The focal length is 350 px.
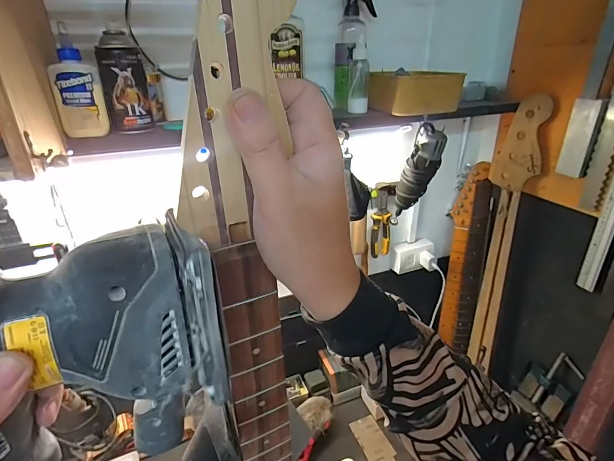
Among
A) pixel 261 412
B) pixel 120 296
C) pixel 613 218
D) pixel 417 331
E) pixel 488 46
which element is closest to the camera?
pixel 120 296

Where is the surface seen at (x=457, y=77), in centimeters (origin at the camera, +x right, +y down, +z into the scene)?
(28.7, -29.1, 67.4)

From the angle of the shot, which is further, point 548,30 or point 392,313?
point 548,30

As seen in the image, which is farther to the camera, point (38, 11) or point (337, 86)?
point (337, 86)

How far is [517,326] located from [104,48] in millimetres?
1116

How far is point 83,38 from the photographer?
0.511 m

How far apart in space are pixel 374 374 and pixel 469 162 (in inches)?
35.34

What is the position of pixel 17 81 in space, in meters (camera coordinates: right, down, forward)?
(-0.318, -0.163, 0.388)

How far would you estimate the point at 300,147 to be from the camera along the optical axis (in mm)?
228

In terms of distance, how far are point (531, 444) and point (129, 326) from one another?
32.2cm

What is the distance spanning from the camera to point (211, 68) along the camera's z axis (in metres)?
0.197

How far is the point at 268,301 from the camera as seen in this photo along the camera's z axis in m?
0.262

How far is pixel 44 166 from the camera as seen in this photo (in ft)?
1.323

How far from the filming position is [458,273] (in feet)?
3.448

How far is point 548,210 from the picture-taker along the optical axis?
0.811 meters

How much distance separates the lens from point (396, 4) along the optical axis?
2.602ft

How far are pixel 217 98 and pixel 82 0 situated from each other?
574 mm

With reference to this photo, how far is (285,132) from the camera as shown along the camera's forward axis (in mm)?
227

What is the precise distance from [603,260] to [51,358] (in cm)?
91.2

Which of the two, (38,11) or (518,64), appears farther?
(518,64)

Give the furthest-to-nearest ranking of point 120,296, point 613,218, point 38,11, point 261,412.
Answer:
point 613,218 > point 38,11 > point 261,412 > point 120,296

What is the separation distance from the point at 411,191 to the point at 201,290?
2.119ft

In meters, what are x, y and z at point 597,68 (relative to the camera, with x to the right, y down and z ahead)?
(0.545, -0.304, 0.664)
